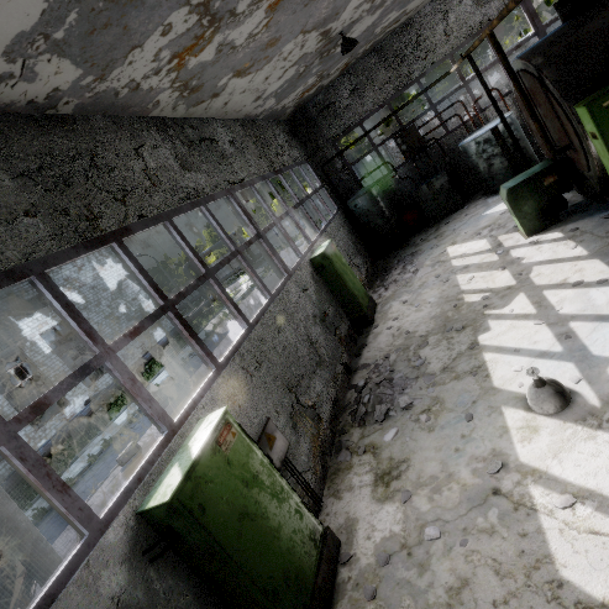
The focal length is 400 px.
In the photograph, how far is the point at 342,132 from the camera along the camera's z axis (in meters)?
16.1

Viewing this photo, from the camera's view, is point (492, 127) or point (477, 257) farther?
point (492, 127)

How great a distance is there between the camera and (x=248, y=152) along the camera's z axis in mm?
10884

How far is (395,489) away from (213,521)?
2.74 m

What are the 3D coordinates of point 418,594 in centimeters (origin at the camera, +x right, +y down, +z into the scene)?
(118, 301, 425)

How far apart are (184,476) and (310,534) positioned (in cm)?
206

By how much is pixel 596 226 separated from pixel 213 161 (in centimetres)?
829

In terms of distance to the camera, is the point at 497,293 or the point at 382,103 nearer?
the point at 497,293

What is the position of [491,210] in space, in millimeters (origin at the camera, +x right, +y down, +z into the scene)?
(6211, -3154, 13105)

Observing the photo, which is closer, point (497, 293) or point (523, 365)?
point (523, 365)

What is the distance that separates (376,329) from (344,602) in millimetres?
6752

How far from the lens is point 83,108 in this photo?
5744 millimetres

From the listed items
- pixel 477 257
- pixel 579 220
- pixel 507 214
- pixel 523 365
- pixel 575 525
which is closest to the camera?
pixel 575 525

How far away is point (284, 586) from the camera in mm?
4348

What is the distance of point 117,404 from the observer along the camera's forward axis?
2457cm

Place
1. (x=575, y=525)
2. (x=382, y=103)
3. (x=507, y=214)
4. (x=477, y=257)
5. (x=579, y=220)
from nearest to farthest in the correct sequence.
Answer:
1. (x=575, y=525)
2. (x=579, y=220)
3. (x=477, y=257)
4. (x=507, y=214)
5. (x=382, y=103)

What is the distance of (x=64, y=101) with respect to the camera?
5315mm

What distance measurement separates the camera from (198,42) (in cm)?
615

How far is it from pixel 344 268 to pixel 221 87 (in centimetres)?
557

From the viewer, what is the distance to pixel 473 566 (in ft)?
13.6

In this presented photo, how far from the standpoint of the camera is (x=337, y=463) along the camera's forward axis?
22.5ft

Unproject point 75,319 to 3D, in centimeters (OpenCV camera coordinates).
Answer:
(-251, 15, 432)

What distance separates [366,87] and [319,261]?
29.2 ft
